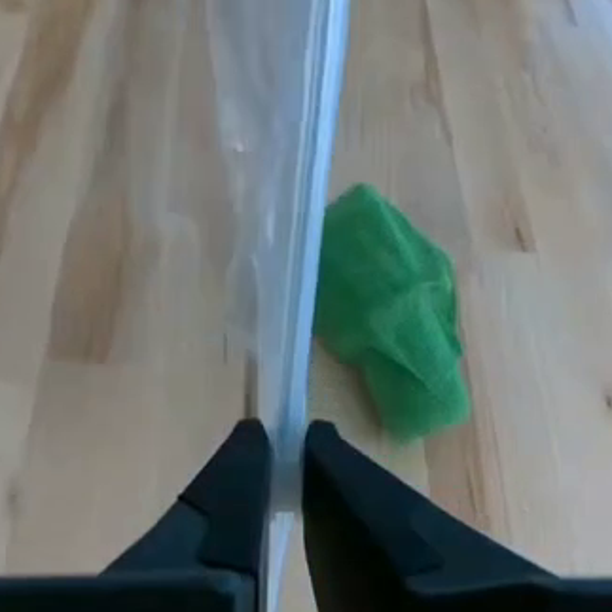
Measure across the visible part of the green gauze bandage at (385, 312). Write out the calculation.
True size ≈ 11.8 cm
Edges: (370, 188), (401, 440)
Apparent size = √((401 - 370)² + (440 - 188)²) = 254 px
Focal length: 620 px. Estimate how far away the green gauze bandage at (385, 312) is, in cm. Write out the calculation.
Depth = focal length · true size / apparent size = 620 · 11.8 / 254 = 28.8 cm
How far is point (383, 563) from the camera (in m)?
0.062
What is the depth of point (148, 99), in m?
0.345
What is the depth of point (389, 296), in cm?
27.0
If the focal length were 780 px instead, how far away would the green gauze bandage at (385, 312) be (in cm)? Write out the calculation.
Depth = focal length · true size / apparent size = 780 · 11.8 / 254 = 36.2 cm
